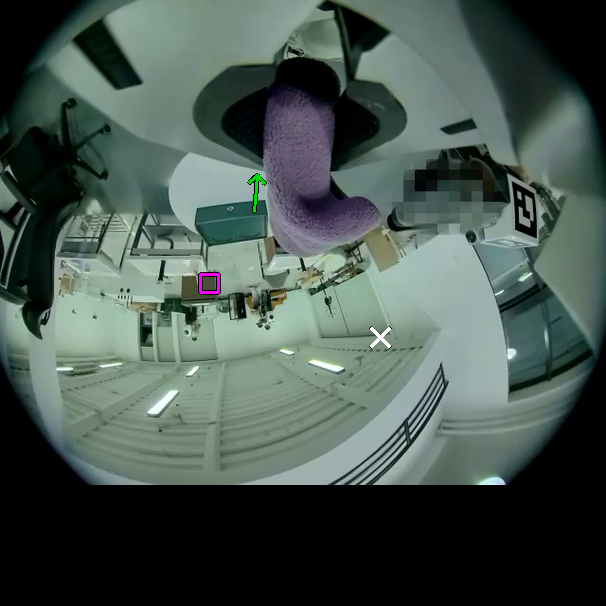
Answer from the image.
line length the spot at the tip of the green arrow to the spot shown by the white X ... 14.7 feet
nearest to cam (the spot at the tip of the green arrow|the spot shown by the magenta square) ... the spot at the tip of the green arrow
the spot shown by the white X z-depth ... 10.1 feet
